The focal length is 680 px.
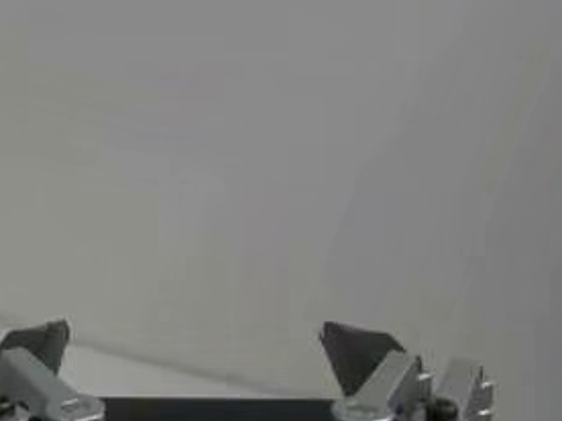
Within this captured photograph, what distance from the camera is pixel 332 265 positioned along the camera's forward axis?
1.790 ft

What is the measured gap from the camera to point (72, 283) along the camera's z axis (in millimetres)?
568

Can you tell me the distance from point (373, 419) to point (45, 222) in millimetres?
459

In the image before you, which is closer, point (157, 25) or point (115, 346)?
point (157, 25)

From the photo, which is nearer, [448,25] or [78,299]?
[448,25]

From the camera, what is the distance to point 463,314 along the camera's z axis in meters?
0.545

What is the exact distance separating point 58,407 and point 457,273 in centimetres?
43.1

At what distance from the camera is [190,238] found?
1.806ft

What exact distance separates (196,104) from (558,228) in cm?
28.0

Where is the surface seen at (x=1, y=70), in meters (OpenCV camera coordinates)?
(-0.236, -0.118, 0.536)

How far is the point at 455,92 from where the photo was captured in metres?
0.511

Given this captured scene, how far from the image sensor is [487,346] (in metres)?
0.549

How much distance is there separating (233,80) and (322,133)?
0.262ft

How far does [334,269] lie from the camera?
1.792ft

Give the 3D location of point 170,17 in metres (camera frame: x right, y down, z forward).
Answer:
(-0.087, -0.151, 0.516)

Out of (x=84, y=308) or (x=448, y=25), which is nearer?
(x=448, y=25)

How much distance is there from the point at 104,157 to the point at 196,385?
0.200 m

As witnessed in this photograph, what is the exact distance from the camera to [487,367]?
0.553 meters

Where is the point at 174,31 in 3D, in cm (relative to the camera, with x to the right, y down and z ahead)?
(-8.4, -14.0, 51.8)

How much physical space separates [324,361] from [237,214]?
13.8 centimetres

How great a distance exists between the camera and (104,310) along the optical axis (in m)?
0.571
